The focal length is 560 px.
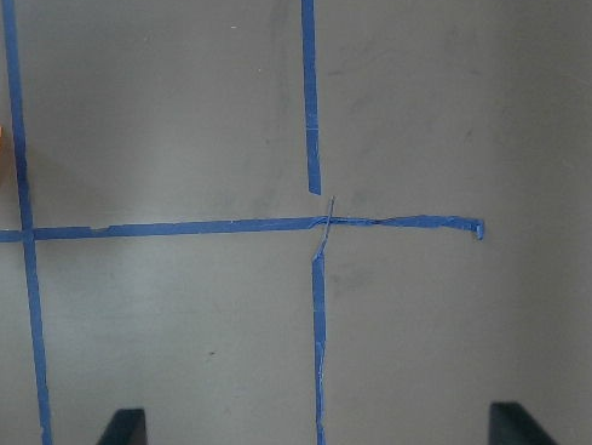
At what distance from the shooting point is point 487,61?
443mm

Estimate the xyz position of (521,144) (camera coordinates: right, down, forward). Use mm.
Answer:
(178, -61, 451)

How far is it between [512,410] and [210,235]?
350 millimetres

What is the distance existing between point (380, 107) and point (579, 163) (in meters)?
0.162

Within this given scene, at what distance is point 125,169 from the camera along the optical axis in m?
0.459

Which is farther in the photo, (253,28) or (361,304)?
(361,304)

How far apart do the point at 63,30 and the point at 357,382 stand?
0.378 metres

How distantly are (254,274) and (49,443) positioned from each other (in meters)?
0.242

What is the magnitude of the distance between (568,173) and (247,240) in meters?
0.261

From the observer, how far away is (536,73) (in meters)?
0.444

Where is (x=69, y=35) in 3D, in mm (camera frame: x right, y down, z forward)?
(-183, -151, 445)

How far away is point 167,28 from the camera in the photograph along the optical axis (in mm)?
443

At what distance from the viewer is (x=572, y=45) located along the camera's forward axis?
44.0cm

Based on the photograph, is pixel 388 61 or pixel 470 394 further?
pixel 470 394

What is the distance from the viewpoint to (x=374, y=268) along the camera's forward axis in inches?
18.39

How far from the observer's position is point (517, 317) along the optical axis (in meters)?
0.471

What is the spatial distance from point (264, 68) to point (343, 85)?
6.4 cm

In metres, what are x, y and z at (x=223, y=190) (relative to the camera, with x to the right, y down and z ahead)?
(-0.060, -0.026, 0.460)

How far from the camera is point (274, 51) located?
444 mm

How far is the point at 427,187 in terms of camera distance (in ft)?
1.500

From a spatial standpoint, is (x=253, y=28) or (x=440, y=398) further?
(x=440, y=398)
